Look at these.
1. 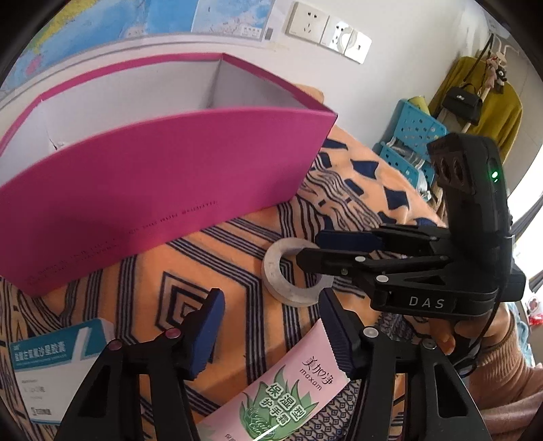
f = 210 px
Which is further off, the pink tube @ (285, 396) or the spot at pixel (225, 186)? The farther one is the spot at pixel (225, 186).
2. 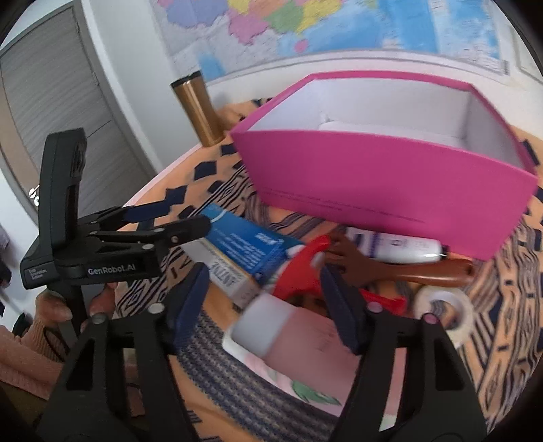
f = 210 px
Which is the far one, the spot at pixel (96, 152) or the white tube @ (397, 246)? the spot at pixel (96, 152)
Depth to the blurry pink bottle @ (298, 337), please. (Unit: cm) I'd estimate 9.5 cm.
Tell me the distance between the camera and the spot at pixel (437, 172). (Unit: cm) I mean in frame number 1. The spot at pixel (437, 172) sits about 12.5 cm away.
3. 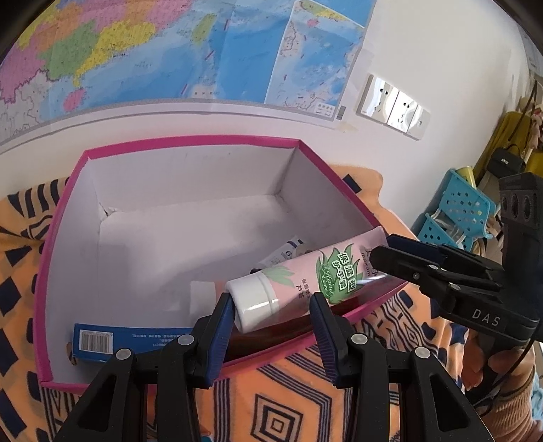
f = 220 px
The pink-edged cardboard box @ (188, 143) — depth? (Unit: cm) The camera is 23.9 cm from the pink-edged cardboard box @ (188, 143).
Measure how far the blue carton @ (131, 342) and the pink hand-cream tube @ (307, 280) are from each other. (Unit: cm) Around 12.7 cm.
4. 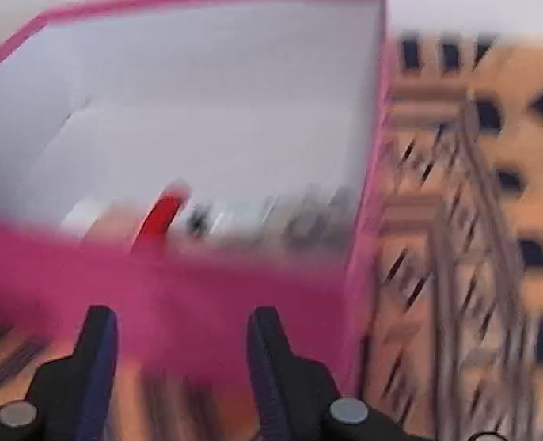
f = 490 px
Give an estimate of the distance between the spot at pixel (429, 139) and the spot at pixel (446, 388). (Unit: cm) I get 19.3 cm.
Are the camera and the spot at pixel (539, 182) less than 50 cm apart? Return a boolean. true
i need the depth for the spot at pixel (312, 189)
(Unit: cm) It's roughly 31.2 cm from the lens.
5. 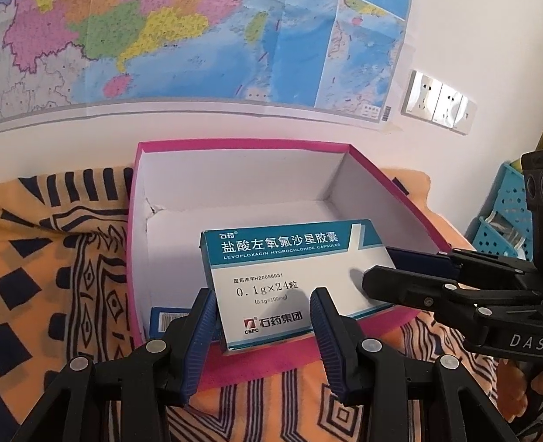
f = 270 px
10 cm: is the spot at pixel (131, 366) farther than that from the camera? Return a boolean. false
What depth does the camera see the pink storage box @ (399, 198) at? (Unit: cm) 30.2 cm or so.
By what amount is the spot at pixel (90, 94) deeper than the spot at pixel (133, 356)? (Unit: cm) Something like 18.7 cm.
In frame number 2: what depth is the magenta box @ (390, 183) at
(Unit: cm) Estimated at 13.6 cm.
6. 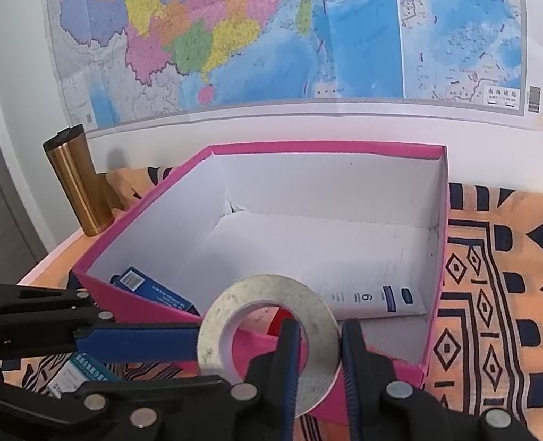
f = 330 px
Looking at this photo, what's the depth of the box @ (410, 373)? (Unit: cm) About 12.1 cm from the camera.
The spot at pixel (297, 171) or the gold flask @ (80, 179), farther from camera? The gold flask @ (80, 179), by depth.
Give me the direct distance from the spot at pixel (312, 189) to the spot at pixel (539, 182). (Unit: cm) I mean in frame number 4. Best guess: 16.1 cm.
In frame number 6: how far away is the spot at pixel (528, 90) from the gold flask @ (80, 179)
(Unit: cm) My estimate is 64.8 cm.
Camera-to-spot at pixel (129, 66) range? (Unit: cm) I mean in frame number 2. Somewhere near 73.5 cm.
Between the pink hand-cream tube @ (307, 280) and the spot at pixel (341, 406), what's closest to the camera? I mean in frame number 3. That's the pink hand-cream tube @ (307, 280).
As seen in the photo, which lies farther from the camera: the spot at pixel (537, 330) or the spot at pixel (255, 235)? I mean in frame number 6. I'd go with the spot at pixel (255, 235).
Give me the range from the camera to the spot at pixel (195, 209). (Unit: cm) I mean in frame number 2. Around 31.1 cm.
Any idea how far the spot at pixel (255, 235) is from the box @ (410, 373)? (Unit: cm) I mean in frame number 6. My estimate is 30.2 cm.
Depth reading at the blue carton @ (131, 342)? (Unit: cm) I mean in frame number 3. The camera is 10.7 cm from the blue carton @ (131, 342).
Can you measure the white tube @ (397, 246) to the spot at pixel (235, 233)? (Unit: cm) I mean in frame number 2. Roughly 14.2 cm in a straight line.
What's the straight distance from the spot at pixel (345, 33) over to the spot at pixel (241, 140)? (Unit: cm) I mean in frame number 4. Somewhere around 11.1 cm.
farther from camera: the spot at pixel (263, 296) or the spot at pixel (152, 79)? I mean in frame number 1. The spot at pixel (152, 79) is the farther one.
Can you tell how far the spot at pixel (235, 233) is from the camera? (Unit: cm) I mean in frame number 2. Looks like 18.2 cm.
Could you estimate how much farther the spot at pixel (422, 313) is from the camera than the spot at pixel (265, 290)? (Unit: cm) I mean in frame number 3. 14.4 cm, approximately.
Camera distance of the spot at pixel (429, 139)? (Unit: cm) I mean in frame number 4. 34.2 cm or so.
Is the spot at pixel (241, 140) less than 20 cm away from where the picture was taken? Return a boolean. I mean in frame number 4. false
